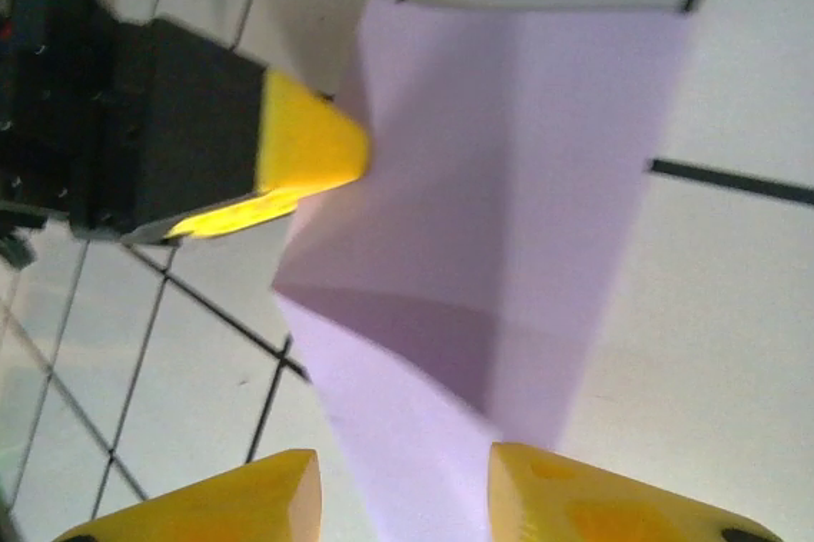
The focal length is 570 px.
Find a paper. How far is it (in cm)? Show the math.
Pixel: (504, 190)
Edges: (367, 504), (534, 11)
Span in pixels = √((534 − 367)² + (504 − 11)²) = 521 px
True span ≈ 16.2 cm
Depth = focal length × true span ÷ span in pixels = 570 × 16.2 ÷ 521 = 17.7 cm
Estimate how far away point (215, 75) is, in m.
0.154
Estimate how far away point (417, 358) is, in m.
0.178
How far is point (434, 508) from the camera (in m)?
0.167
